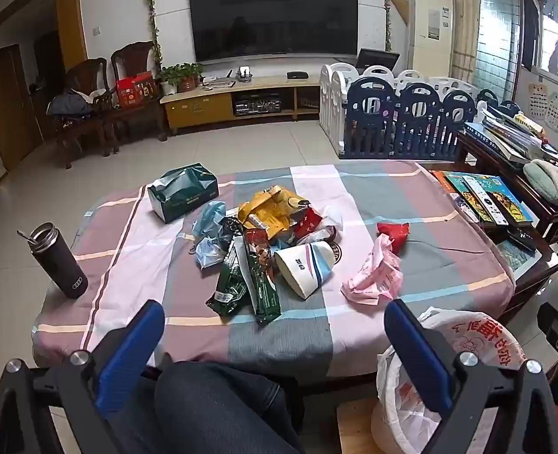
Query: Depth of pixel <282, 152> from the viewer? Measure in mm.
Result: Pixel <282, 152> sits about 1936 mm away.
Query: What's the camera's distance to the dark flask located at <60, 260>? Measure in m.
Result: Roughly 0.38 m from the viewpoint.
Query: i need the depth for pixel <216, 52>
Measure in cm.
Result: Maybe 220 cm.
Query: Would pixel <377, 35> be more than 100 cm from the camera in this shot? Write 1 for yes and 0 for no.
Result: 1
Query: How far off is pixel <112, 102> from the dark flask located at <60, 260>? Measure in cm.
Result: About 243 cm, straight-line.
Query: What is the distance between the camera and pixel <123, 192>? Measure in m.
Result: The depth is 0.71 m.
